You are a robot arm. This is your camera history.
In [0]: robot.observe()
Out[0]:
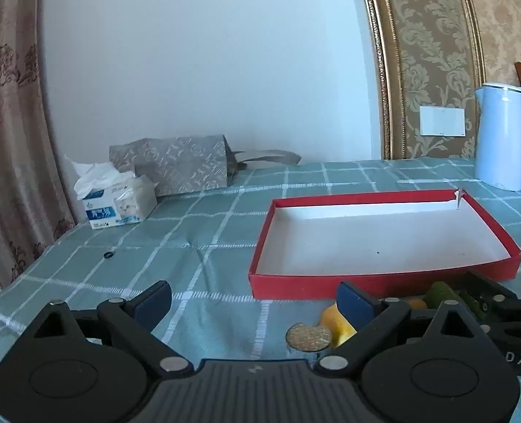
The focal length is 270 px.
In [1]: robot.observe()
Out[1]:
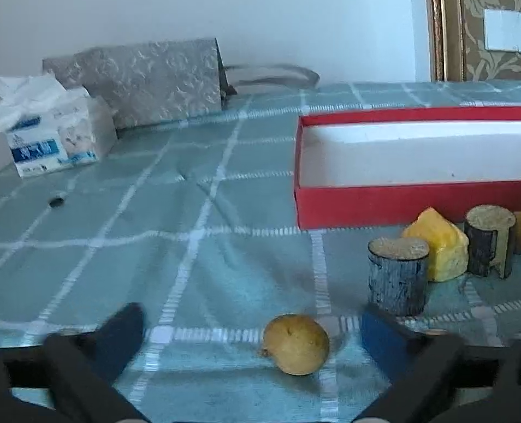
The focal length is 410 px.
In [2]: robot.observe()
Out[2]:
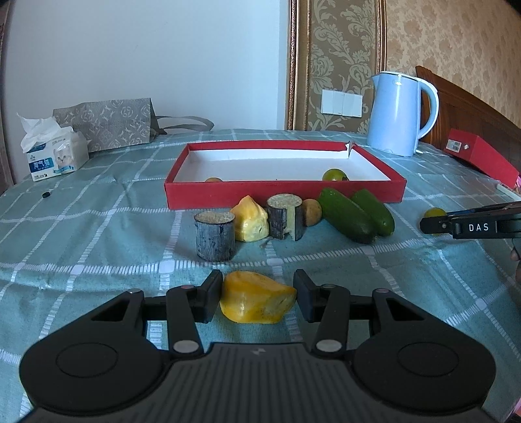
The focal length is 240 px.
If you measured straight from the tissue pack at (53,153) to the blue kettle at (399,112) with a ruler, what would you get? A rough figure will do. The estimated distance from the blue kettle at (399,112) to the tissue pack at (53,153) is 83 cm.
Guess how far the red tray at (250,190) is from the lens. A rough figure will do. In camera coordinates, the red tray at (250,190) has a depth of 27 cm.
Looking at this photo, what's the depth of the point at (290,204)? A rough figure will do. The depth at the point at (290,204) is 22 cm.
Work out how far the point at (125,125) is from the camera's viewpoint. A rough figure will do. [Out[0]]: By my estimate, the point at (125,125) is 86 cm from the camera.
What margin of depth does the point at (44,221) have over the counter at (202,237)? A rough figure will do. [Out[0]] From the viewpoint, the point at (44,221) is farther than the counter at (202,237) by approximately 42 cm.
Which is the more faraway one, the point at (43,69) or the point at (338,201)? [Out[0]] As for the point at (43,69) and the point at (338,201), the farther away is the point at (43,69).
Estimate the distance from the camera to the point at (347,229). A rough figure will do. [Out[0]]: The depth of the point at (347,229) is 36 cm.
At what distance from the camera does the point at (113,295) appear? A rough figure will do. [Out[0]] Measured from the camera, the point at (113,295) is 30 cm away.
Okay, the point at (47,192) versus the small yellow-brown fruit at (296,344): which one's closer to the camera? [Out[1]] Of the point at (47,192) and the small yellow-brown fruit at (296,344), the shallower in depth is the small yellow-brown fruit at (296,344).
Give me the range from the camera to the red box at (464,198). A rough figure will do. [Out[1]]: By my estimate, the red box at (464,198) is 26 cm from the camera.
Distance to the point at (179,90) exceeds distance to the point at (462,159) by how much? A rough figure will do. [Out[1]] From the viewpoint, the point at (179,90) is farther than the point at (462,159) by approximately 22 cm.
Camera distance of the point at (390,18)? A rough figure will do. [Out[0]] The depth of the point at (390,18) is 56 cm.
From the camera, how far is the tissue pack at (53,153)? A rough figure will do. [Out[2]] The z-distance from the camera to the tissue pack at (53,153) is 36 cm.
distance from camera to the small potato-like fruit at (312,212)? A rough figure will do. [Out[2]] By my estimate, the small potato-like fruit at (312,212) is 24 cm from the camera.
